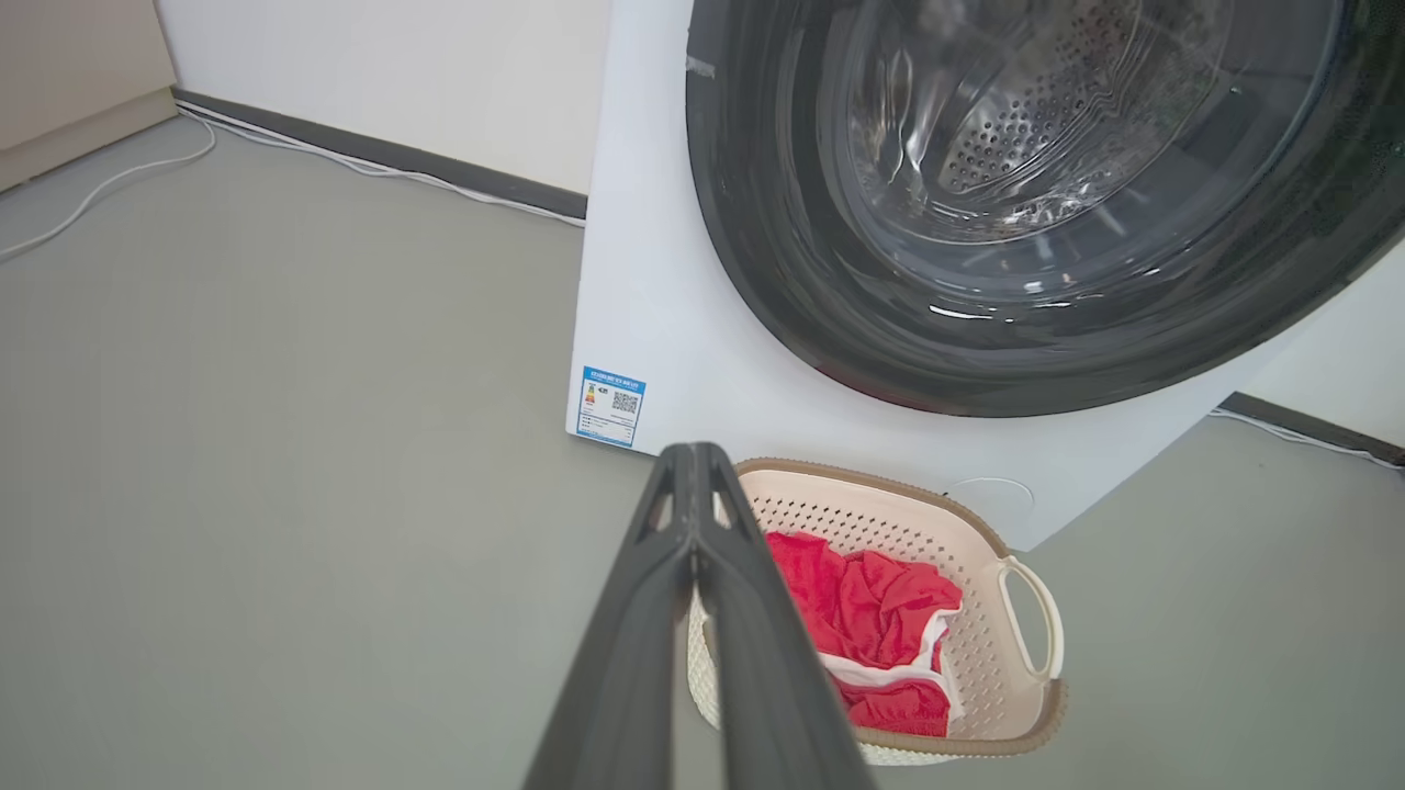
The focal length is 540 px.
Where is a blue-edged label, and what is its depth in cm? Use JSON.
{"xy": [611, 393], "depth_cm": 58.2}
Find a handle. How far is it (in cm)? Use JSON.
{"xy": [1012, 566], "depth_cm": 48.6}
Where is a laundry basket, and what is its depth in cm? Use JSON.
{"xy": [865, 511], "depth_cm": 54.7}
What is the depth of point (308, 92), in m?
1.012
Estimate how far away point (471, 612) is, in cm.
48.8
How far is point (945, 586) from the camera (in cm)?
49.2
